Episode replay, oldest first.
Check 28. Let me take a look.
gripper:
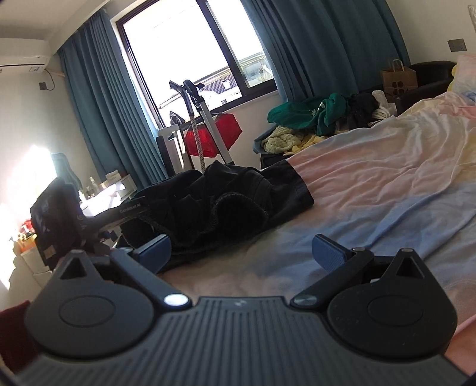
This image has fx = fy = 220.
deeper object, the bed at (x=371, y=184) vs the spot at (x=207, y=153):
The spot at (x=207, y=153)
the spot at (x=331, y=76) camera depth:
1.46 meters
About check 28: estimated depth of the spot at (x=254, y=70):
1.78 meters
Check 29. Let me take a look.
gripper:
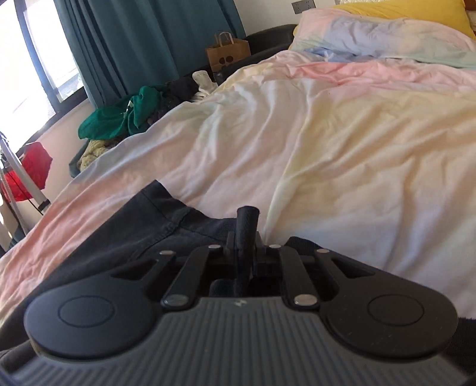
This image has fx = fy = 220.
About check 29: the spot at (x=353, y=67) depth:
0.39 meters
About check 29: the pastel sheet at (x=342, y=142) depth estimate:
0.23 meters
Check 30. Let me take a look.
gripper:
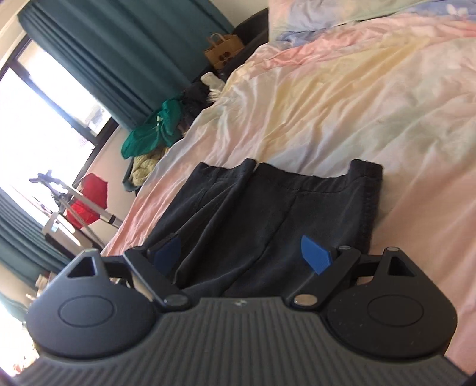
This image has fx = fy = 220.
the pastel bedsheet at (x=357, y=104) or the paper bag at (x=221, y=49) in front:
The pastel bedsheet
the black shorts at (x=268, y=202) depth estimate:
0.30 meters
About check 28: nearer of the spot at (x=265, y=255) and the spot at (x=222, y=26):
The spot at (x=265, y=255)
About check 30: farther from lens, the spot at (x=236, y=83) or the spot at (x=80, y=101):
The spot at (x=80, y=101)
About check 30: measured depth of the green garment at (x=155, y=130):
1.43 meters
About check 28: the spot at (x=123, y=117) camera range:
1.84 meters
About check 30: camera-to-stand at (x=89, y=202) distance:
1.05 meters
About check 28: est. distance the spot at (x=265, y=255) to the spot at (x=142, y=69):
2.28 meters
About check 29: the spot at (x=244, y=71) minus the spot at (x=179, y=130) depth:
0.19 meters
